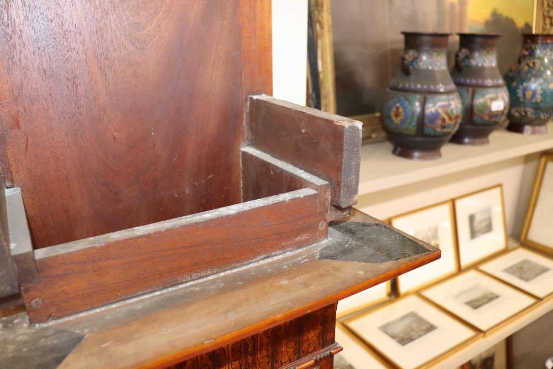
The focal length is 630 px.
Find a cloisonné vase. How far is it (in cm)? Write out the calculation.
Pixel: (421, 98)
Edge pixels: (417, 158), (427, 33)
Apparent size = sqrt((427 - 417)**2 + (158 - 33)**2) = 125 px
True size ~ 26.8 cm
Distance = focal length * true size / apparent size = 630 * 26.8 / 125 = 135.1 cm
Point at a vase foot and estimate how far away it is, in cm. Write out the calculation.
Pixel: (417, 154)
Edge pixels: (392, 151), (441, 155)
Apparent size = sqrt((441 - 392)**2 + (155 - 151)**2) = 49 px
True size ~ 11.0 cm
Distance = focal length * true size / apparent size = 630 * 11.0 / 49 = 141.4 cm
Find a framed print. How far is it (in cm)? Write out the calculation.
Pixel: (478, 299)
Edge pixels: (421, 291), (533, 302)
Apparent size = sqrt((533 - 421)**2 + (302 - 291)**2) = 113 px
True size ~ 28.5 cm
Distance = focal length * true size / apparent size = 630 * 28.5 / 113 = 158.9 cm
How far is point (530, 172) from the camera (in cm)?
190.8
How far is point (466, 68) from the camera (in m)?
1.453
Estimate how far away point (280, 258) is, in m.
0.887
